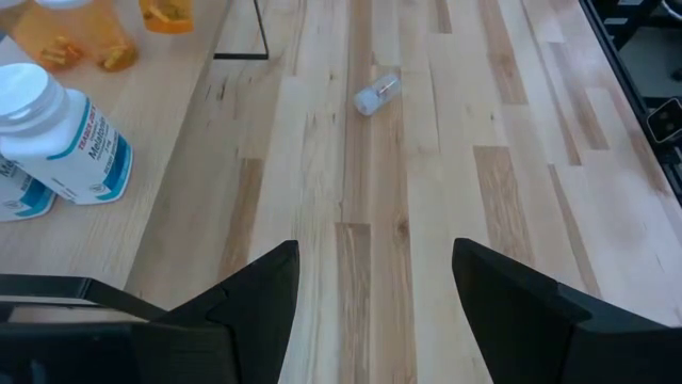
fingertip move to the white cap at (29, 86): left: 17.3 centimetres, then up: 4.8 centimetres, then forward: 8.8 centimetres
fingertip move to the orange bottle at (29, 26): left: 25.9 centimetres, then up: 8.9 centimetres, then forward: 20.2 centimetres
